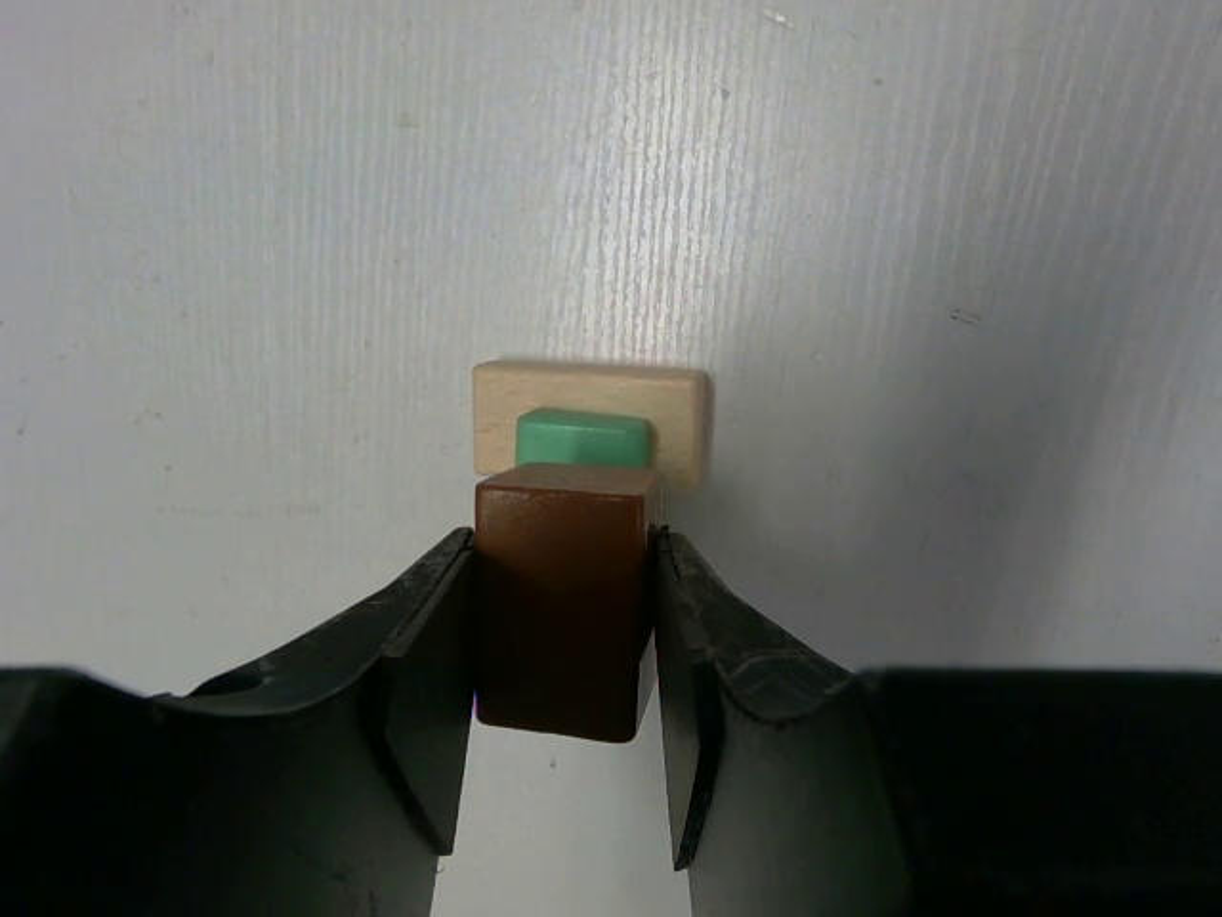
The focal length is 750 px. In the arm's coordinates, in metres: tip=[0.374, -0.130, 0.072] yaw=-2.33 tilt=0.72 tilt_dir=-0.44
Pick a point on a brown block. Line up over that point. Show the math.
Brown block: at (562, 530)
Where the gripper would land: (569, 550)
Offset right in the picture ≈ 0.004 m
Offset up in the picture ≈ 0.009 m
Picture right, in the arm's axes = (cos(yaw), sin(yaw)) = (cos(-2.33), sin(-2.33)) = (-0.688, -0.725)
Picture up, in the arm's axes = (-sin(yaw), cos(yaw)) = (0.725, -0.688)
Move = offset right × picture right + offset up × picture up = 0.004 × (-0.688, -0.725) + 0.009 × (0.725, -0.688) = (0.004, -0.009) m
Target = tip + move = (0.374, -0.130) + (0.004, -0.009) = (0.378, -0.139) m
Distance to move = √(0.004² + (-0.009)²) = 0.010 m
Lined up already (within 0.02 m)? 0.010 < 0.02, so yes
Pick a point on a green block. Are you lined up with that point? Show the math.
Green block: at (562, 438)
Where the gripper would land: (569, 550)
Offset right in the picture ≈ -0.012 m
Offset up in the picture ≈ 0.017 m
Picture right, in the arm's axes = (cos(yaw), sin(yaw)) = (cos(-2.33), sin(-2.33)) = (-0.688, -0.725)
Picture up, in the arm's axes = (-sin(yaw), cos(yaw)) = (0.725, -0.688)
Move = offset right × picture right + offset up × picture up = -0.012 × (-0.688, -0.725) + 0.017 × (0.725, -0.688) = (0.021, -0.003) m
Target = tip + move = (0.374, -0.130) + (0.021, -0.003) = (0.395, -0.133) m
Distance to move = √(0.021² + (-0.003)²) = 0.021 m
Lined up (within 0.02 m)? 0.021 ≥ 0.02, so no
